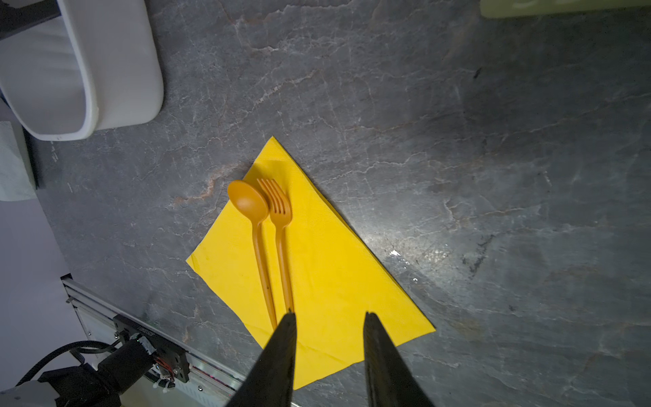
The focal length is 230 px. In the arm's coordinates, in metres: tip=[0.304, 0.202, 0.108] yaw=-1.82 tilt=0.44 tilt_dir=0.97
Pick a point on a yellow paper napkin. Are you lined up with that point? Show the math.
Yellow paper napkin: pixel (342, 284)
Spot straight below the gripper: (376, 227)
Gap right in the image ≈ -0.027 m
Gap up in the image ≈ -0.059 m
Image right, in the arm's axes = (cos(yaw), sin(yaw)) = (cos(-1.82), sin(-1.82)) = (-0.247, -0.969)
Image up, in the arm's axes = (-sin(yaw), cos(yaw)) = (0.969, -0.247)
Move = gap right × image right + gap up × image up = -0.027 × (-0.247, -0.969) + (-0.059) × (0.969, -0.247) = (-0.051, 0.041) m
Goal = tip + move = (0.304, 0.202) + (-0.051, 0.041) = (0.253, 0.243) m
Length of the move = √((-0.051)² + 0.041²) = 0.065 m
Lined up (within 0.02 m)? 0.065 ≥ 0.02, so no
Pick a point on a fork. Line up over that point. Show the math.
Fork: pixel (281, 208)
Spot straight below the gripper: (376, 227)
Gap right in the image ≈ -0.085 m
Gap up in the image ≈ 0.003 m
Image right, in the arm's axes = (cos(yaw), sin(yaw)) = (cos(-1.82), sin(-1.82)) = (-0.247, -0.969)
Image up, in the arm's axes = (-sin(yaw), cos(yaw)) = (0.969, -0.247)
Move = gap right × image right + gap up × image up = -0.085 × (-0.247, -0.969) + 0.003 × (0.969, -0.247) = (0.024, 0.082) m
Goal = tip + move = (0.304, 0.202) + (0.024, 0.082) = (0.328, 0.284) m
Length of the move = √(0.024² + 0.082²) = 0.085 m
Lined up before the move (within 0.02 m)? 0.085 ≥ 0.02, so no
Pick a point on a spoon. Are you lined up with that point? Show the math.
Spoon: pixel (245, 197)
Spot straight below the gripper: (376, 227)
Gap right in the image ≈ -0.114 m
Gap up in the image ≈ 0.013 m
Image right, in the arm's axes = (cos(yaw), sin(yaw)) = (cos(-1.82), sin(-1.82)) = (-0.247, -0.969)
Image up, in the arm's axes = (-sin(yaw), cos(yaw)) = (0.969, -0.247)
Move = gap right × image right + gap up × image up = -0.114 × (-0.247, -0.969) + 0.013 × (0.969, -0.247) = (0.041, 0.107) m
Goal = tip + move = (0.304, 0.202) + (0.041, 0.107) = (0.345, 0.309) m
Length of the move = √(0.041² + 0.107²) = 0.115 m
Lined up (within 0.02 m)? 0.115 ≥ 0.02, so no
